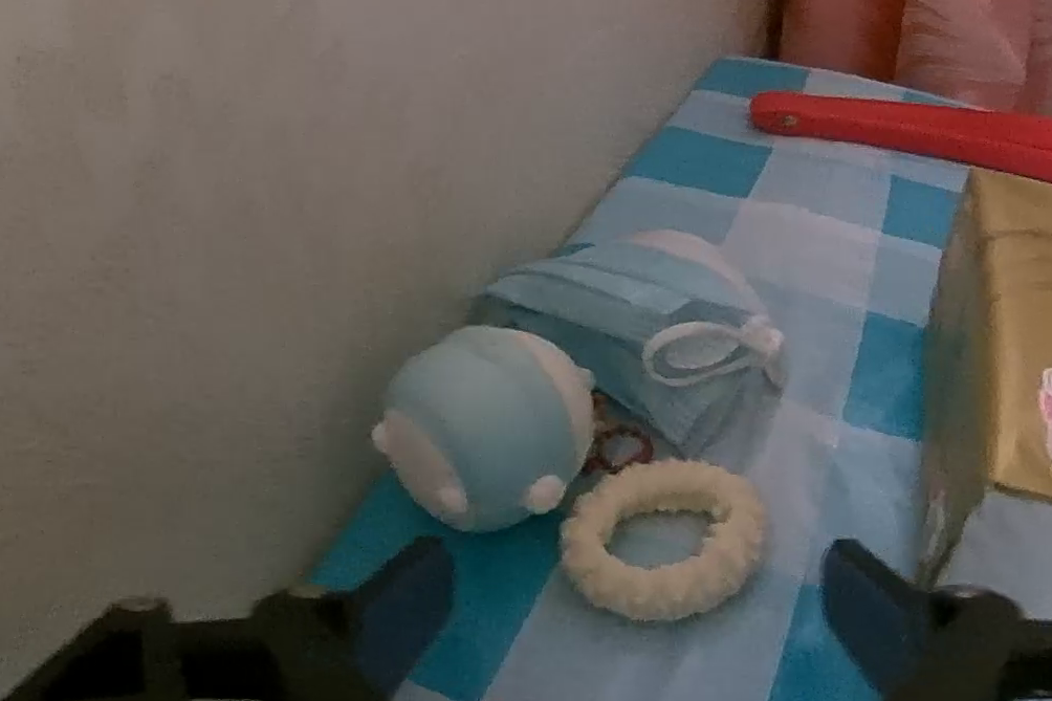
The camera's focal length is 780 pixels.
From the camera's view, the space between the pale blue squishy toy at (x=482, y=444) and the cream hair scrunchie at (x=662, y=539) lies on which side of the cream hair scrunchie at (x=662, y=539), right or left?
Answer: left
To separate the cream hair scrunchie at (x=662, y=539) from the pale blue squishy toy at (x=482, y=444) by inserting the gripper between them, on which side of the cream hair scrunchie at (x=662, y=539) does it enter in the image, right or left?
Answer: left
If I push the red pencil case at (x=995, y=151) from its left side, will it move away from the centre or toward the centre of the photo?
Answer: away from the centre
